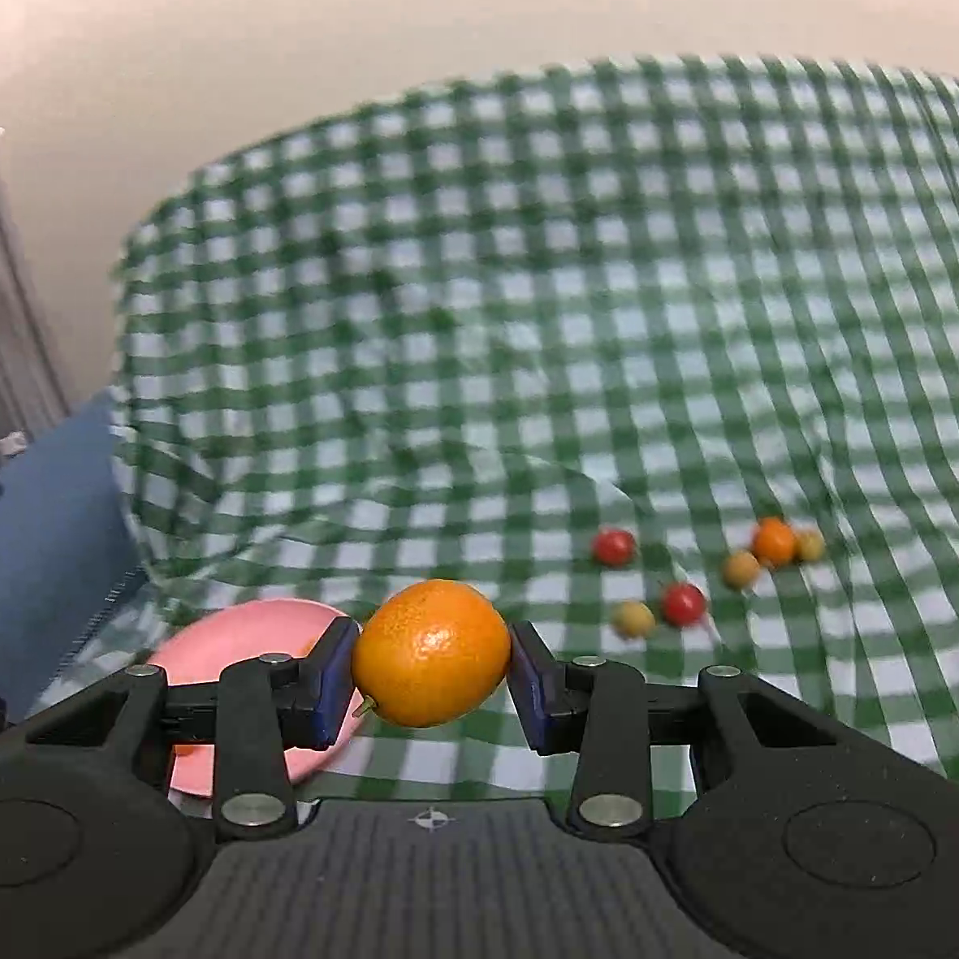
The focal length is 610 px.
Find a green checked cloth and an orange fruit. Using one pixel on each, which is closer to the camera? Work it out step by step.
Green checked cloth: pixel (460, 330), depth ~ 68.0 cm
Orange fruit: pixel (433, 652), depth ~ 12.2 cm
Compare the depths: 12.2 < 68.0
Closer to the camera: orange fruit
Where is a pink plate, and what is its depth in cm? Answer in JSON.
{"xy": [194, 656], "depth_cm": 46.5}
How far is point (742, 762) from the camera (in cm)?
6.2
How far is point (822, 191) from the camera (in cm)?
56.8
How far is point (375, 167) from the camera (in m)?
0.666
